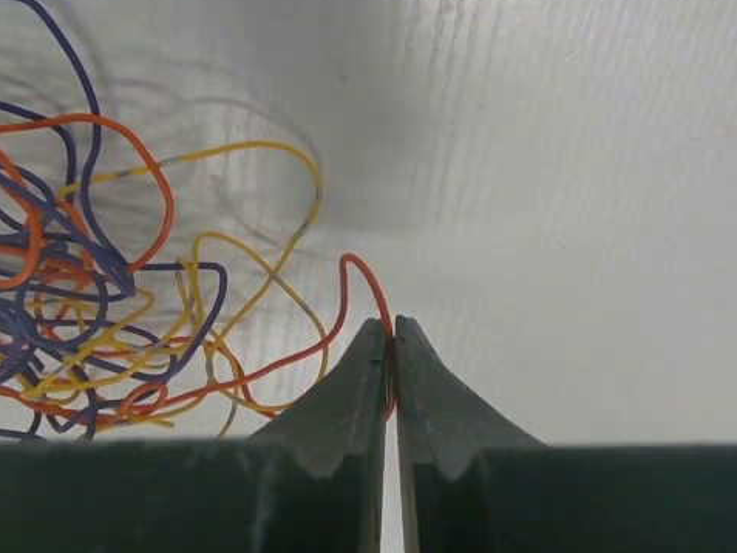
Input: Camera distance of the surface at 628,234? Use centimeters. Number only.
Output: 17.8
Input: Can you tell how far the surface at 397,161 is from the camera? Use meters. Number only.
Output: 0.161
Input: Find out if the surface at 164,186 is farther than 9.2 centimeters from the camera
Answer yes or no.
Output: Yes.
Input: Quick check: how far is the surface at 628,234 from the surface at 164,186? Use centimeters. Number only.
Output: 13.3
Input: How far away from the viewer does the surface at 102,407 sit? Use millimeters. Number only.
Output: 194
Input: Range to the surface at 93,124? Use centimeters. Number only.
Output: 14.8
